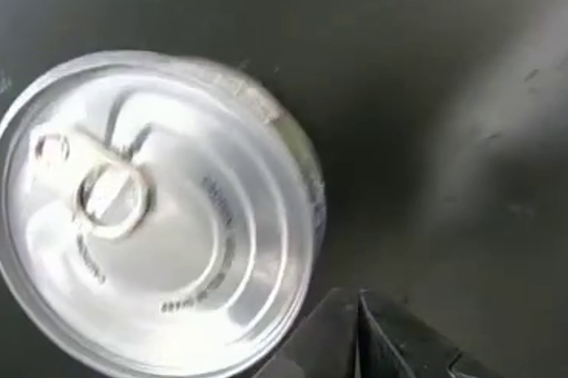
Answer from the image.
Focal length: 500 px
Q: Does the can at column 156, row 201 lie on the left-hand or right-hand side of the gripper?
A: left
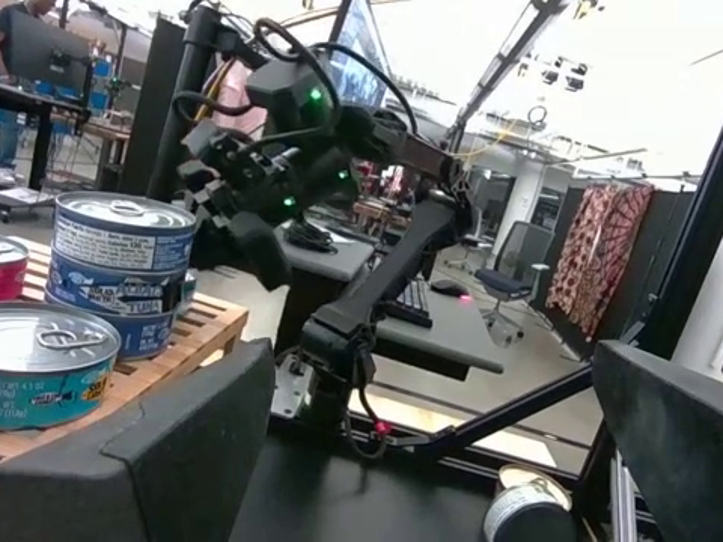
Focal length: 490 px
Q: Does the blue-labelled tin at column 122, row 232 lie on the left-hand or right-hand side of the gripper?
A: left
